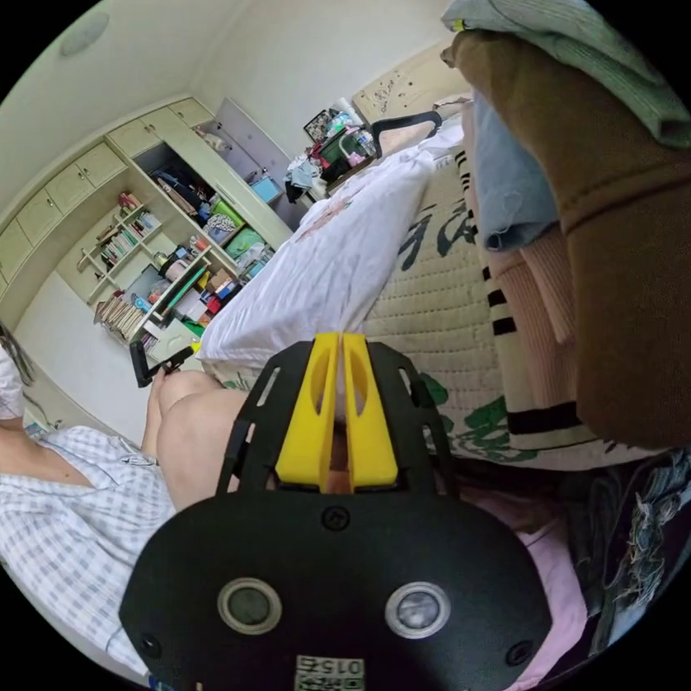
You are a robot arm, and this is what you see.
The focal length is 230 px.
Point (195, 307) sits 2.74 metres from the camera.
From where the picture was taken, point (218, 284) is about 2.76 metres away.
The segment joining point (265, 226) and point (176, 208) has a length of 1.30 metres.
Looking through the camera, point (265, 226) is about 3.05 metres away.
From the lens, point (343, 152) is about 2.08 metres away.
The range from the camera to point (176, 208) is 2.16 metres.
In this image, the depth of point (216, 195) is roughly 2.54 metres.
The image puts point (210, 247) at a depth of 2.53 metres.
